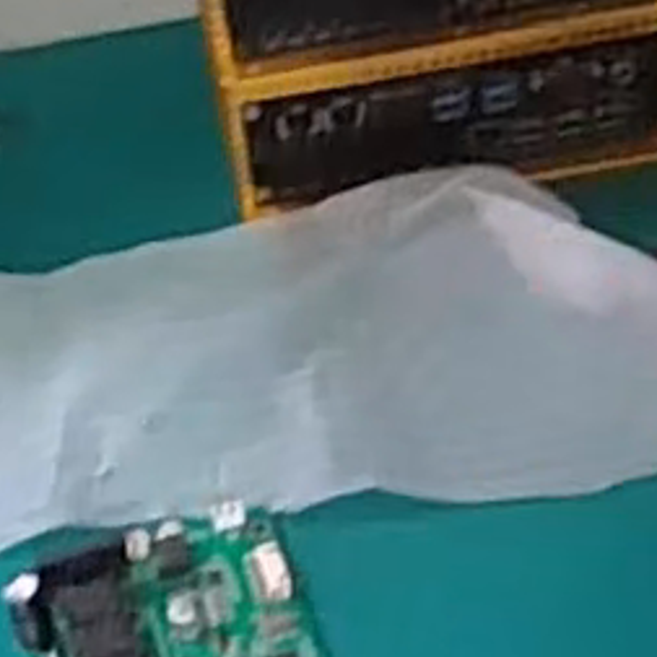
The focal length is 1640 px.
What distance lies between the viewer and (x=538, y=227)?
2.039 feet

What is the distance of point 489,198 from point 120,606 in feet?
0.72

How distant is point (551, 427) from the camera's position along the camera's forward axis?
559 millimetres

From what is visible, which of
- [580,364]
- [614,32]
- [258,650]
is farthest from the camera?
[614,32]

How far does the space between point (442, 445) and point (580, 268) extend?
0.09m

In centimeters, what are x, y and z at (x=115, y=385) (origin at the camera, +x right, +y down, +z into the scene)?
(-7.7, 2.1, 59.9)

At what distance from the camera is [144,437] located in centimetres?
57.9

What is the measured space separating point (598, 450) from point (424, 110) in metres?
0.17

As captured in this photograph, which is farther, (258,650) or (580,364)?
(580,364)

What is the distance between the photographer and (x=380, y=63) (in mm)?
635

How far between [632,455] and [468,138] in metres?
0.17

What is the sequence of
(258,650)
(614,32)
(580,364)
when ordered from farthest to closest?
(614,32), (580,364), (258,650)

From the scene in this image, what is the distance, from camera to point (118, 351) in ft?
2.02

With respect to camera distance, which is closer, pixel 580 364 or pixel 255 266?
pixel 580 364

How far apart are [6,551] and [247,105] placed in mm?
197

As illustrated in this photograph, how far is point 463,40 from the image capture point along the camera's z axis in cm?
63.4

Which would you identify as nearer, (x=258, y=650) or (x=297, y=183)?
(x=258, y=650)

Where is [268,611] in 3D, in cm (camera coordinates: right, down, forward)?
(-1.9, 8.8, 52.4)

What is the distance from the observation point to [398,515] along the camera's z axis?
54.0 cm

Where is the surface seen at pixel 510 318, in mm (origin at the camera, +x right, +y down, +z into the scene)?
(66, -4, 597)

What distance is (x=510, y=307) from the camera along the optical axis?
600 millimetres

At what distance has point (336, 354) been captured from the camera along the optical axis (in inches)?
23.68

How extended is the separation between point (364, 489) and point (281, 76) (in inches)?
6.81
